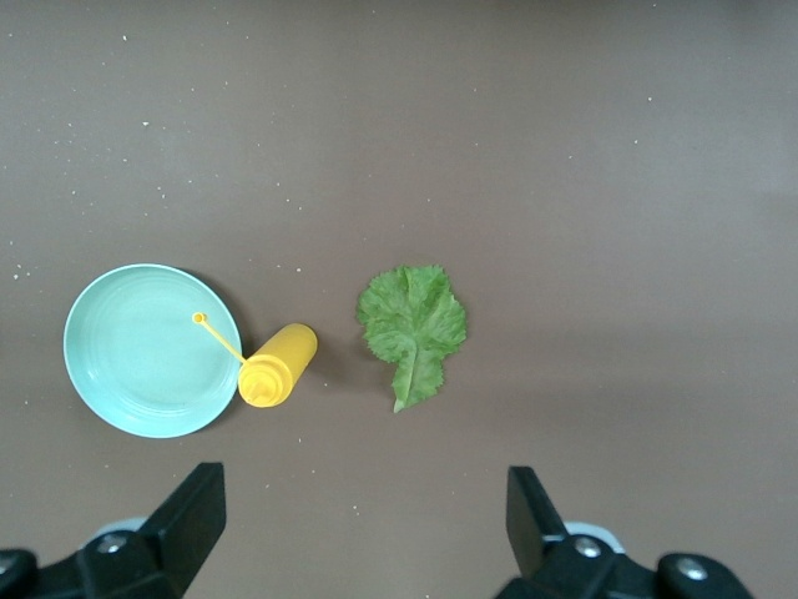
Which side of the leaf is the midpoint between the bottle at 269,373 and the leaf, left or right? left
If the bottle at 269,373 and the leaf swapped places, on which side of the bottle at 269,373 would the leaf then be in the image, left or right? left
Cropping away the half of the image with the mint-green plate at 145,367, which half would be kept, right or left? right
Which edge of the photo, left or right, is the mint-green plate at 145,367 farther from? right
